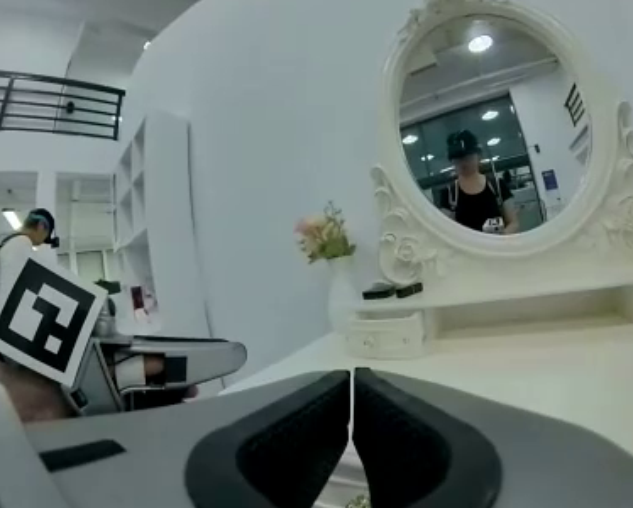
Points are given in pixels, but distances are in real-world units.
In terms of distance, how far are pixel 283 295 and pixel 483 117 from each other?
831 millimetres

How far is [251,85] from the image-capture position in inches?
38.30

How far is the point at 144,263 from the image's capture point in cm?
154.2

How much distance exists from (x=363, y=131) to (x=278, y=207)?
15.80 inches

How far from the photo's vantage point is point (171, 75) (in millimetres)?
1564

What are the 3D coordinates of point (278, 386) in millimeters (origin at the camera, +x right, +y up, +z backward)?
(-15, -49, -90)

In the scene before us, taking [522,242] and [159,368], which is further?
[522,242]

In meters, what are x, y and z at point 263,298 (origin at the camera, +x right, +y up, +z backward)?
(-0.213, -0.178, -1.015)

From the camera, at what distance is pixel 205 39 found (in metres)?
1.261

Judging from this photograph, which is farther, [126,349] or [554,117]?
[554,117]

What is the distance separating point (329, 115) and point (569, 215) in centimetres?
69.9

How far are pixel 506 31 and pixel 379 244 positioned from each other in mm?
644

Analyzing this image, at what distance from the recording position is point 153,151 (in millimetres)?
1198

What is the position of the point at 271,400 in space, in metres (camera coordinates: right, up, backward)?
(-0.016, -0.048, -0.080)

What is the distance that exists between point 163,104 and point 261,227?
1.534 m

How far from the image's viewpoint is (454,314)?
1.620 ft

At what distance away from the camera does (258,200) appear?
3.208 feet

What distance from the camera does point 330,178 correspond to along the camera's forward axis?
2.479ft

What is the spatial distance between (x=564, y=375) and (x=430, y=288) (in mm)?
342

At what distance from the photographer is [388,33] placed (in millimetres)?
578

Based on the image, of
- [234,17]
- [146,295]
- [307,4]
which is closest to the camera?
[307,4]

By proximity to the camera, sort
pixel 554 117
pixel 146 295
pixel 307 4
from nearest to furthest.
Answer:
pixel 554 117, pixel 307 4, pixel 146 295

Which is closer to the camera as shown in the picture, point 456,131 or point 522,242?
point 522,242
